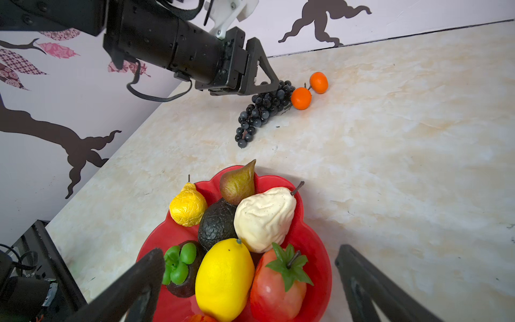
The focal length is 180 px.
the small orange @ x=319, y=83 left or right of hand: right
the brown pear left or right of hand: left
the avocado @ x=217, y=222 left or right of hand: left
the bowl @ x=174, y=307 left or right of hand: left
